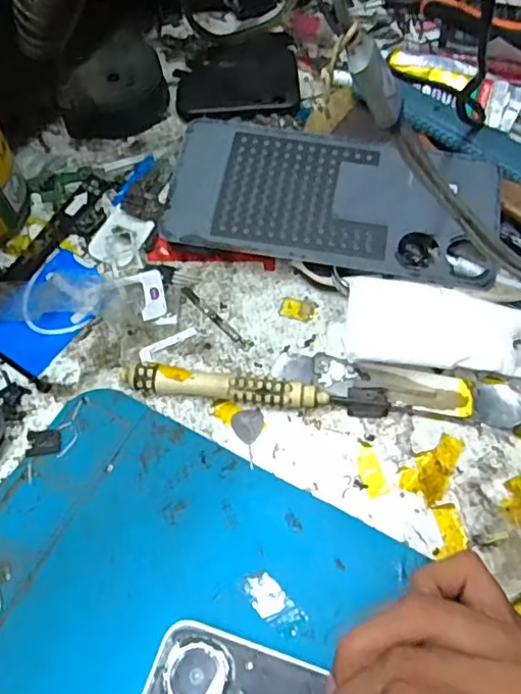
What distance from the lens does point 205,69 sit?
0.374 metres

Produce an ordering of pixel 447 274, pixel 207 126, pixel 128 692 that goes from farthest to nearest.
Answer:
1. pixel 207 126
2. pixel 447 274
3. pixel 128 692

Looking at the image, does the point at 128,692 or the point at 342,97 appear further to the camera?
the point at 342,97

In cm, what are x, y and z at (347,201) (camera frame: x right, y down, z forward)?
(4.3, -7.3, 29.4)

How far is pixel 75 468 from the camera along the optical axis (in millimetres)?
257

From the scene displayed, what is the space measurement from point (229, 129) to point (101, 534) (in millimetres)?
208

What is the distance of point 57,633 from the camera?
229 millimetres

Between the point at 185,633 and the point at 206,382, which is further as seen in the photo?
the point at 206,382

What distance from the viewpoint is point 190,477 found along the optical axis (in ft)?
0.834

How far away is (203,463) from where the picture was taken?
0.845 ft

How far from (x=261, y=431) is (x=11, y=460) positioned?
10.8 centimetres

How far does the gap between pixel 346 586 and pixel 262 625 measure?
35mm

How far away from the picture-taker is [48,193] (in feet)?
1.090

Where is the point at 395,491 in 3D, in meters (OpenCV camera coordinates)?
(0.057, 0.061, 0.249)

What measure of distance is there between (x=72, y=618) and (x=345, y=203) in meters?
0.218

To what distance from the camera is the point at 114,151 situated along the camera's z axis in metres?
0.348

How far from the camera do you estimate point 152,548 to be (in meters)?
0.241

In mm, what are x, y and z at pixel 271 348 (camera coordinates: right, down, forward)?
(6, 1, 285)

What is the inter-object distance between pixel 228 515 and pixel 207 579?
1.00 inches

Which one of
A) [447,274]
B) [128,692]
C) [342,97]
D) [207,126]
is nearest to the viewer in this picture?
[128,692]

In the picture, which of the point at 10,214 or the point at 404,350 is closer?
the point at 404,350

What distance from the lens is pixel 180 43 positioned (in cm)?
38.9

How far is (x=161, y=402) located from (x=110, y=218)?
108 mm
